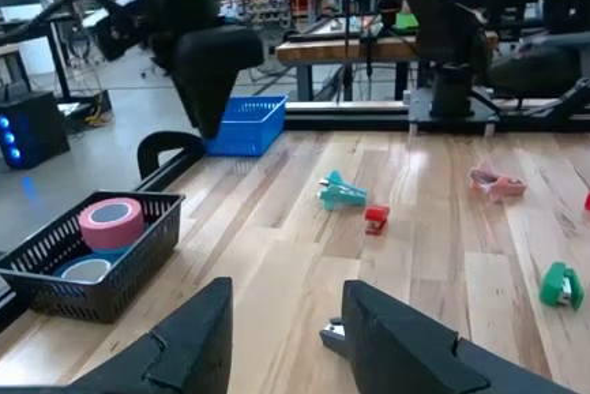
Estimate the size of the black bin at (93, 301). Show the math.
True size: about 17.1 cm
Edges: (30, 308), (183, 197)
Apparent size = sqrt((183 - 30)^2 + (308 - 197)^2) = 189 px
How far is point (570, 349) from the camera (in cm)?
29.3
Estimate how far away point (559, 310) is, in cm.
32.7
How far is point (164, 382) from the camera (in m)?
0.06
